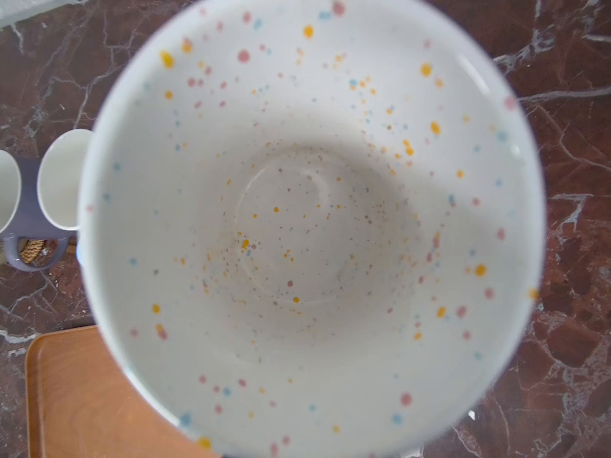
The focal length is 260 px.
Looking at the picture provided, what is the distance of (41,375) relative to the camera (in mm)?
342

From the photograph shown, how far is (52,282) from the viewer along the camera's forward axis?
1.165ft

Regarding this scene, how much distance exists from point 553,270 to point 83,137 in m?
0.43

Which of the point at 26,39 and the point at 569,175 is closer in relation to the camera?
the point at 569,175

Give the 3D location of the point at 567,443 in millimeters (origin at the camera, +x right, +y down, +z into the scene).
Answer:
(221, 169, 225)

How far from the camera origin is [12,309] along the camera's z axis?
1.203 feet

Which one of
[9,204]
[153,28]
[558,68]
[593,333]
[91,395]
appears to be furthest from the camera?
[153,28]

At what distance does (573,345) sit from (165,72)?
0.34m

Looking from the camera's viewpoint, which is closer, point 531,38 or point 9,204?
point 531,38

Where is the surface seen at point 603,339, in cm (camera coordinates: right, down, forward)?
(25.1, 8.7, 22.6)

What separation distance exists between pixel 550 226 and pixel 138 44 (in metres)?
0.53

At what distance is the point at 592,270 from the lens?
0.23m

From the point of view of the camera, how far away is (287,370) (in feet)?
0.24

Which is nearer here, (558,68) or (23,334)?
(558,68)

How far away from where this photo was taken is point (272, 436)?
0.05 metres

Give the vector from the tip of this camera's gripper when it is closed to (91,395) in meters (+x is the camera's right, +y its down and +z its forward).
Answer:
(-0.272, 0.150, 0.229)

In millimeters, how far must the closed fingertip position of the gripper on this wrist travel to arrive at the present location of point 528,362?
253

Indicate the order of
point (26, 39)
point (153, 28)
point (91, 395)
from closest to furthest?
point (91, 395) < point (153, 28) < point (26, 39)

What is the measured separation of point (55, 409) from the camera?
333mm

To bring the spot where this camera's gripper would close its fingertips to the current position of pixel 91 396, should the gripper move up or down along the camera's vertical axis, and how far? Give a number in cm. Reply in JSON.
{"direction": "down", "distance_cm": 15.1}

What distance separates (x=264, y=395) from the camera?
0.06 meters

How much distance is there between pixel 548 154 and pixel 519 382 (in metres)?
0.19

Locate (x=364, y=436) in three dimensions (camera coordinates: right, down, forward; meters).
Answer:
(0.012, 0.040, 0.053)

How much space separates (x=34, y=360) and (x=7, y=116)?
0.36 metres

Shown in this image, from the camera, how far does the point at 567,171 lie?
0.24 m

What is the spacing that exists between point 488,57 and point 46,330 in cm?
62.6

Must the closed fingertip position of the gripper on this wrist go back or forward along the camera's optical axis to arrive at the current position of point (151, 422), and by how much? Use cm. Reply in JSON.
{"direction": "forward", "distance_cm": 20.7}
